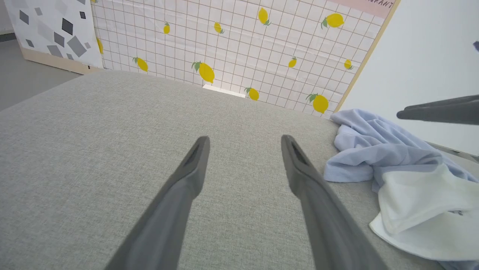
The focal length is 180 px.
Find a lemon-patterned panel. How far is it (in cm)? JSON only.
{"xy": [232, 44], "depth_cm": 81.7}
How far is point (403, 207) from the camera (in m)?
0.207
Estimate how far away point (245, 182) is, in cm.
21.7
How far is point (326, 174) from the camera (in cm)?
24.3
